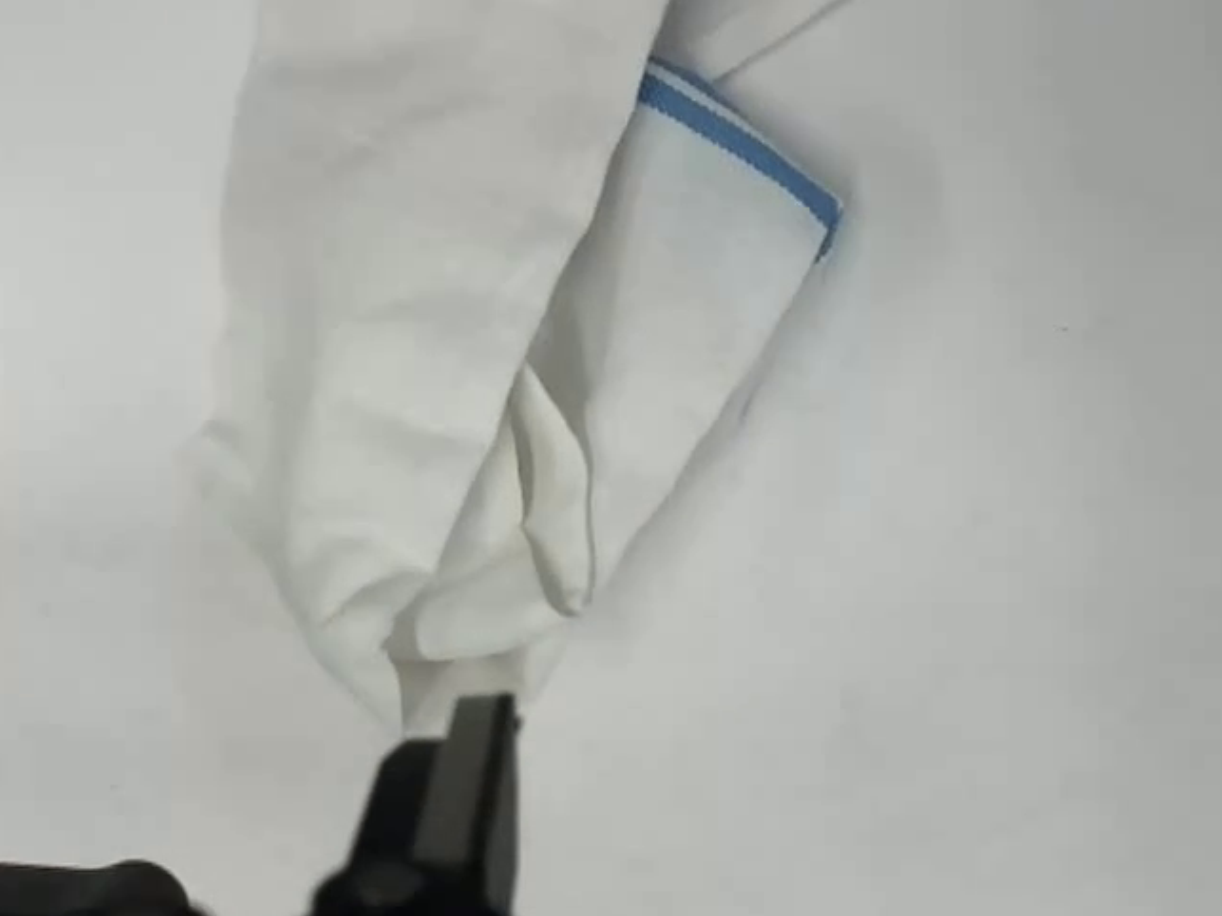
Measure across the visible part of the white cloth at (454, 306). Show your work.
Actual size: about 18.4 cm
Edge pixels: (227, 291), (773, 327)
Size in the image = sqrt((773 - 227)^2 + (327 - 291)^2) = 547 px
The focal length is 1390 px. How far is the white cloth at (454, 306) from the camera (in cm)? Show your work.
Distance = focal length * actual size / size in the image = 1390 * 18.4 / 547 = 46.8 cm
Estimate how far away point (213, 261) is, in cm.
47.0
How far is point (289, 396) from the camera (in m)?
0.480
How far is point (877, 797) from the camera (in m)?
0.486
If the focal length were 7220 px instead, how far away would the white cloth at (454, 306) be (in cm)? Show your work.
Distance = focal length * actual size / size in the image = 7220 * 18.4 / 547 = 242.9 cm
